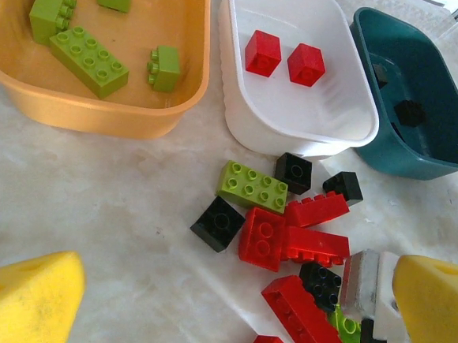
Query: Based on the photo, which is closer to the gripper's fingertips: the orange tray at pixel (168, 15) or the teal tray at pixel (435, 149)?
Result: the orange tray
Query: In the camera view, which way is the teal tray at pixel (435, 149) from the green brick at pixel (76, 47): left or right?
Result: right
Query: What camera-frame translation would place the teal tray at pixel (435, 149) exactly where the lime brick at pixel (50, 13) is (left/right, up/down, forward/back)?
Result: left: 0.439 m, up: 0.112 m, back: 0.171 m
